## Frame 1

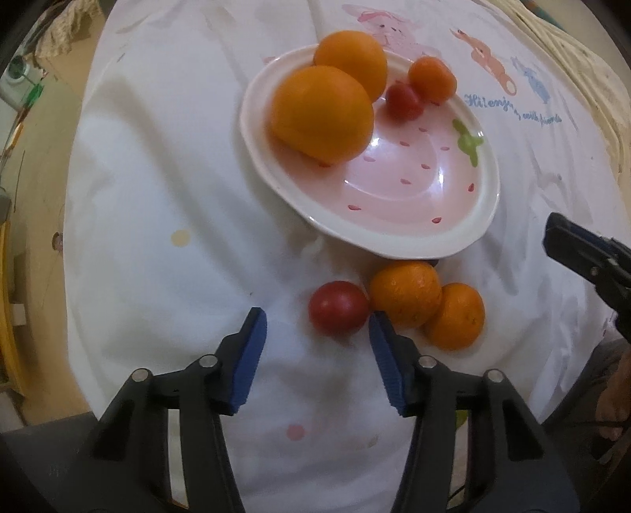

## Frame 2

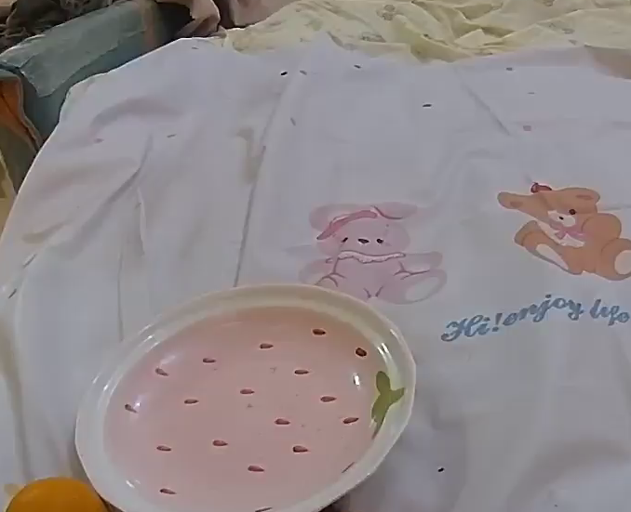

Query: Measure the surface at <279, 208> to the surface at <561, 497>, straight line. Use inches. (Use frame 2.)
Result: 14 in.
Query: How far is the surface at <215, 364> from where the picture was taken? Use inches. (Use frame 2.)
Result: 15 in.
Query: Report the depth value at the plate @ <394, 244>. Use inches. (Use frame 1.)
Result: 5 in.
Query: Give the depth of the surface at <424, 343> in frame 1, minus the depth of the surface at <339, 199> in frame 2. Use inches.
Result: -15 in.
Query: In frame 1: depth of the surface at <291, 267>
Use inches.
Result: 5 in.
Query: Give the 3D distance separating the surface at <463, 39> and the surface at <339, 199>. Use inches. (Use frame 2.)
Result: 26 in.
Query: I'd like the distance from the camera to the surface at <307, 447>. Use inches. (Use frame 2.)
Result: 12 in.
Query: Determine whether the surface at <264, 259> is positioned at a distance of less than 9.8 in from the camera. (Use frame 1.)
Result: Yes.
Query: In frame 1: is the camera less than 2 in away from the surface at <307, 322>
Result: No.
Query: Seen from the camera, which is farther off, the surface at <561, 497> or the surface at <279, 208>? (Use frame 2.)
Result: The surface at <279, 208>.
